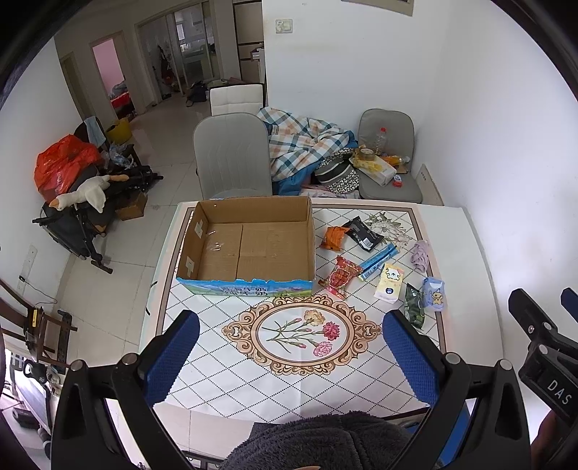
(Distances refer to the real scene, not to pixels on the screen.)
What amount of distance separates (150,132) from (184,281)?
339.2 centimetres

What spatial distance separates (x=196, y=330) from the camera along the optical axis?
10.5 centimetres

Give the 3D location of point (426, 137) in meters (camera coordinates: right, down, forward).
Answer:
(0.829, -0.660, 1.054)

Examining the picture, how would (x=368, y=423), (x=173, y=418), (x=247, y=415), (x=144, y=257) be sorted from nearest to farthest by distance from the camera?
(x=368, y=423) < (x=247, y=415) < (x=173, y=418) < (x=144, y=257)

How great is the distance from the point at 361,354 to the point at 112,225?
2.26m

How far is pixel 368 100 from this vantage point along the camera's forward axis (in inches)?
41.43

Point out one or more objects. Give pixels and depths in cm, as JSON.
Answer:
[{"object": "open cardboard box", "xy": [247, 244], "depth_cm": 64.5}, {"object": "plaid blanket", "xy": [303, 144], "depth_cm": 115.0}, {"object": "flower medallion", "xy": [301, 334], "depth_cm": 51.5}, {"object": "desk", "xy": [289, 383], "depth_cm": 45.1}]

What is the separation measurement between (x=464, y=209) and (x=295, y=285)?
0.85m

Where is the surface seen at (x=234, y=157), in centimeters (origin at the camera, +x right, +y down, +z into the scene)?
(-27.6, -43.2, 100.1)

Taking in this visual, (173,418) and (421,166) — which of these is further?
(421,166)

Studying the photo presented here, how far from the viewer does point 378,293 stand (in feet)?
1.75

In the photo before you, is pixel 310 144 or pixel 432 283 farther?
pixel 310 144

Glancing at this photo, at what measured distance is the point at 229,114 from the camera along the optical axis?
2.806 feet

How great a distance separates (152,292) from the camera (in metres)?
0.57

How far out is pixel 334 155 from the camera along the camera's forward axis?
1146 mm

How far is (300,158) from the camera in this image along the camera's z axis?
43.68 inches

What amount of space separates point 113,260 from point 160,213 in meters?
0.60

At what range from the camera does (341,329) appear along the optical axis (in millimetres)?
519
